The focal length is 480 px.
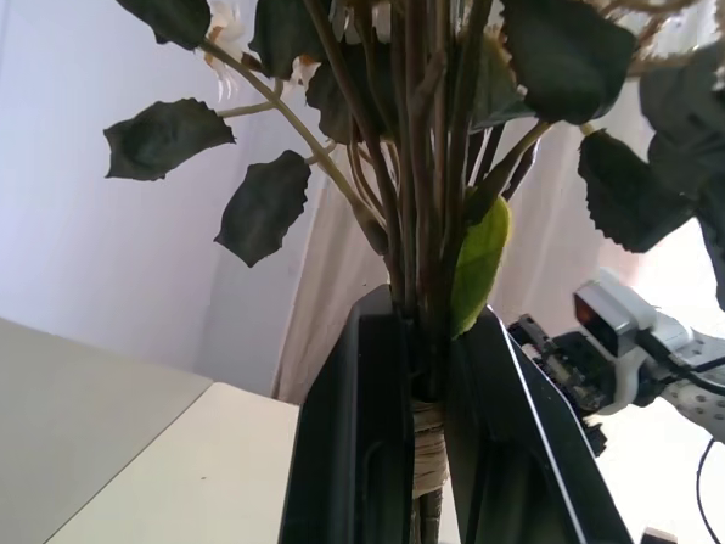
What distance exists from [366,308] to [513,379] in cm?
2.6

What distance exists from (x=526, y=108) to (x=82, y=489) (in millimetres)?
529

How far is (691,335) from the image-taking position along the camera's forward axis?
13.03 inches

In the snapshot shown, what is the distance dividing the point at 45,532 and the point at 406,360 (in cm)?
46.9

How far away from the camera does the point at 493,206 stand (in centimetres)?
7.5

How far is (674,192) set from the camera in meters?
0.094

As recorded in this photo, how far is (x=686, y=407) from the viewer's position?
331mm

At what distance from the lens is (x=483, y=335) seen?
0.073 metres

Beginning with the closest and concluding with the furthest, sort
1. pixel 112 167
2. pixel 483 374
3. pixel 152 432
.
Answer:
pixel 483 374, pixel 112 167, pixel 152 432

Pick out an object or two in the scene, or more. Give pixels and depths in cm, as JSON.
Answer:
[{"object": "tied brown stems", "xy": [421, 280], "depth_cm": 7.6}]

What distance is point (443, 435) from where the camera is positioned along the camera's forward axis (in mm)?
82

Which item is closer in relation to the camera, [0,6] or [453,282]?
[453,282]

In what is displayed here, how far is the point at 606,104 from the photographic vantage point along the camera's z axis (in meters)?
0.072

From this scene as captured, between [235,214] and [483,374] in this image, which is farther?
[235,214]

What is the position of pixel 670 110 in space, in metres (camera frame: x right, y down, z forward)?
(0.055, -0.029, 0.084)

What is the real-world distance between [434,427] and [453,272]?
27 millimetres

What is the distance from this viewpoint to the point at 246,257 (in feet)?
0.364

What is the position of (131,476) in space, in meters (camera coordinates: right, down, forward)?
(-0.233, 0.207, 0.484)
